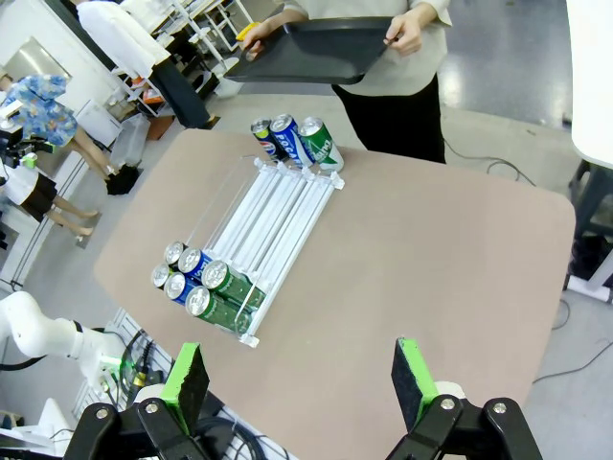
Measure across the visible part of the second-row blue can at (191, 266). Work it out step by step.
Real span ≈ 5.2 cm
Edge pixels: (186, 275), (200, 250)
Apparent span = sqrt((200 - 186)^2 + (275 - 250)^2) = 29 px
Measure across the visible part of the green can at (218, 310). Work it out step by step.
Real span ≈ 4.5 cm
Edge pixels: (212, 323), (224, 300)
Apparent span = sqrt((224 - 212)^2 + (323 - 300)^2) = 26 px
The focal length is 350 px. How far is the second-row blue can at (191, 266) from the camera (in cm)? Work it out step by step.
Distance = focal length * real span / apparent span = 350 * 5.2 / 29 = 62.8 cm
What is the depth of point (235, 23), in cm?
352.2
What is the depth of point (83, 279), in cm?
264.4
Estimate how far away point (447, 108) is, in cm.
183.8
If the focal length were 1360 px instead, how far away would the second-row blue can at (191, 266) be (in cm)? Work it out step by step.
Distance = focal length * real span / apparent span = 1360 * 5.2 / 29 = 243.9 cm
